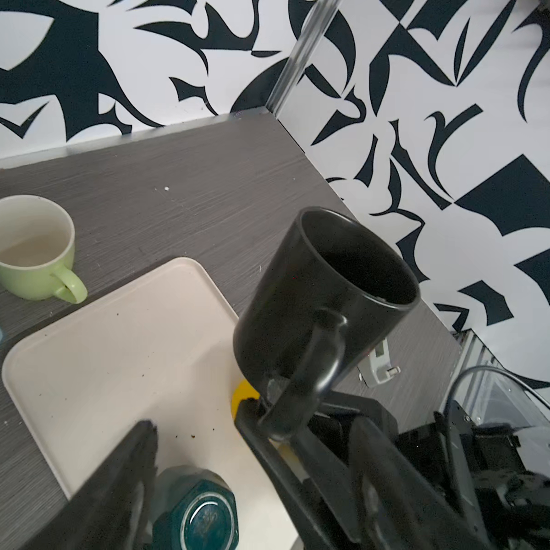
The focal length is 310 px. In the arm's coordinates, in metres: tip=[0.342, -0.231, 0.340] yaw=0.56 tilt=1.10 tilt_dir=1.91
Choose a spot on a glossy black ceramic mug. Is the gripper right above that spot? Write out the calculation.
Glossy black ceramic mug: pixel (318, 294)
Where the gripper would land: (133, 473)
Gap right in the image ~ 0.044 m
Gap up in the image ~ 0.062 m
Image right, in the arm's axes = (cos(yaw), sin(yaw)) = (cos(0.56), sin(0.56)) = (0.847, 0.531)
Image up, in the arm's axes = (-sin(yaw), cos(yaw)) = (-0.531, 0.847)
Move = gap right * image right + gap up * image up = 0.044 * (0.847, 0.531) + 0.062 * (-0.531, 0.847) = (0.004, 0.076) m
Goal = tip + move = (0.342, -0.231) + (0.004, 0.076) = (0.346, -0.155) m
Distance to move = sqrt(0.004**2 + 0.076**2) = 0.076 m
Lined up (within 0.02 m)? 0.076 >= 0.02, so no
